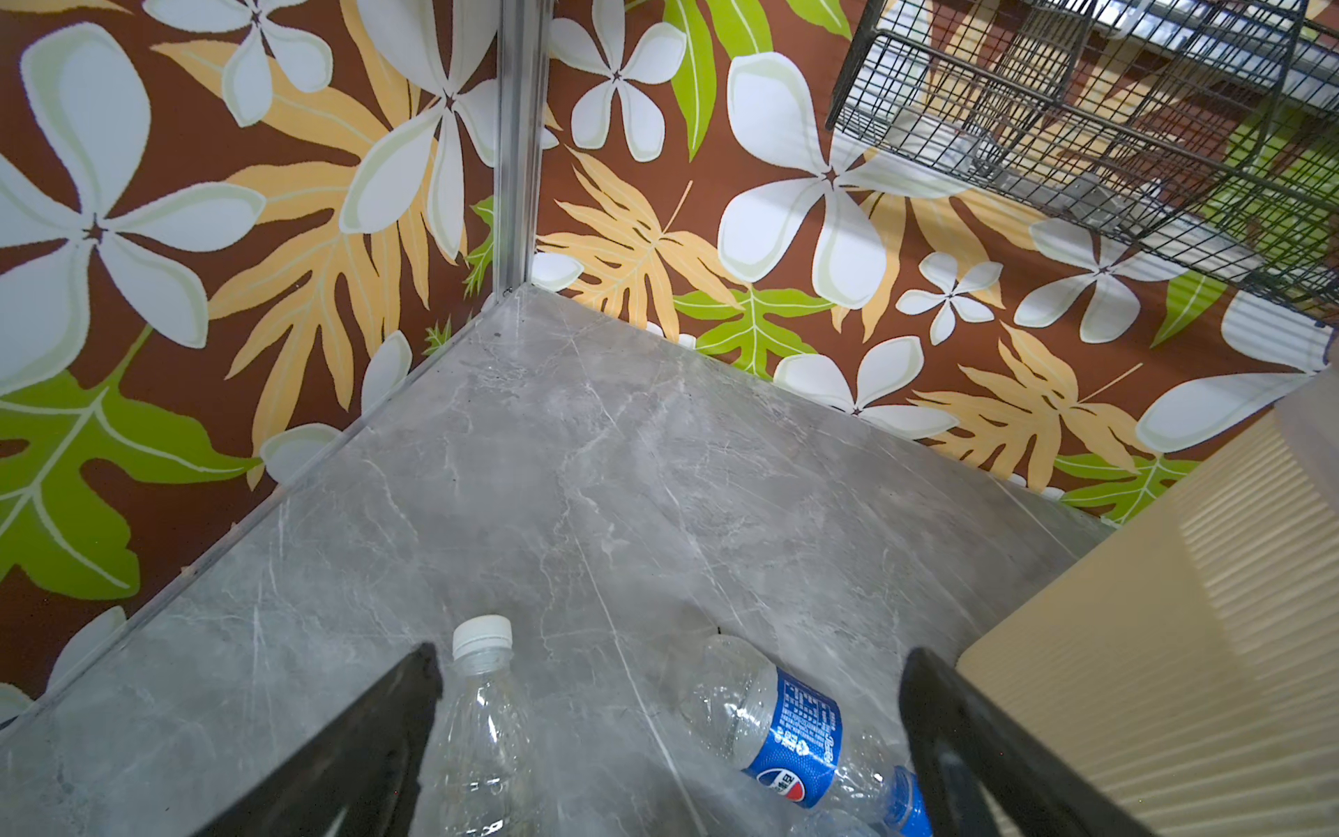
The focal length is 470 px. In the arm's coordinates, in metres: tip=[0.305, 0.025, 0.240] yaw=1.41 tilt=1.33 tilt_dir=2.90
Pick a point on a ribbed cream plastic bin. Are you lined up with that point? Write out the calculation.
Ribbed cream plastic bin: pixel (1164, 667)
Where the gripper would land if lowered vertically: below the image
Offset right in the image ≈ 0.254 m
Offset up in the image ≈ 0.048 m
Image right, in the arm's axes = (cos(yaw), sin(yaw)) = (cos(1.41), sin(1.41)) = (0.160, 0.987)
Image up, in the arm's axes = (-sin(yaw), cos(yaw)) = (-0.987, 0.160)
Move = offset right × image right + offset up × image up = 0.254 × (0.160, 0.987) + 0.048 × (-0.987, 0.160) = (-0.007, 0.258) m
New position = tip + move = (0.305, 0.025) + (-0.007, 0.258) = (0.298, 0.283) m
Distance to move = √((-0.007)² + 0.258²) = 0.258 m
Lined up (within 0.02 m)? 0.258 ≥ 0.02, so no
